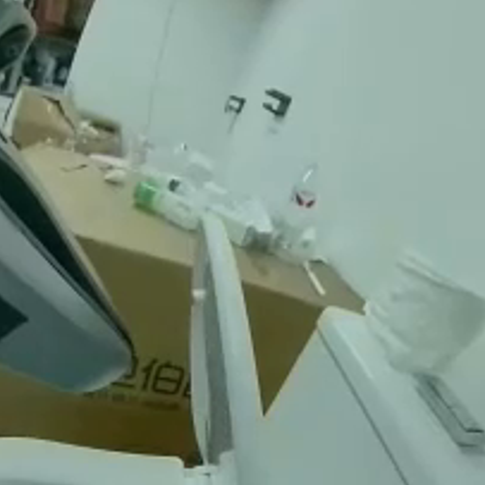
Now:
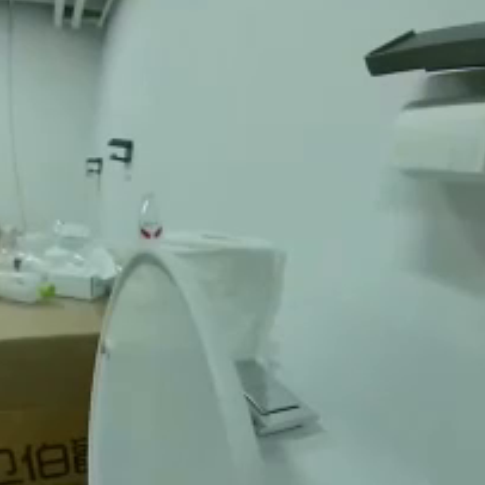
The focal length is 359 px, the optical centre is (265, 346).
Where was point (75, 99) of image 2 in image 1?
[233, 32]
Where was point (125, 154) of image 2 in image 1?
[279, 107]
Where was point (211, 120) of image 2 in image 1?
[397, 120]
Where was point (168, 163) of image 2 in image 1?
[331, 138]
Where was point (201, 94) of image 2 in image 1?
[393, 90]
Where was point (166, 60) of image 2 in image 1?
[356, 38]
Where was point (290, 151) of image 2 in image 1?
[478, 192]
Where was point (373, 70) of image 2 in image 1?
out of view
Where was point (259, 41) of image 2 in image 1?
[476, 73]
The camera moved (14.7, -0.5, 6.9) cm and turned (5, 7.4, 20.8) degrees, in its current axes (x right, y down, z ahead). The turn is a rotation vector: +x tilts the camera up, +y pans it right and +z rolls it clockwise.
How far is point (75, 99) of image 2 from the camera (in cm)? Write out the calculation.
In image 1: (233, 32)
Lens distortion: too large to triangulate
Depth ≈ 273.8 cm
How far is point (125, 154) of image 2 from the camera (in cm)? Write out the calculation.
In image 1: (279, 107)
Lens distortion: too large to triangulate
Depth ≈ 159.0 cm
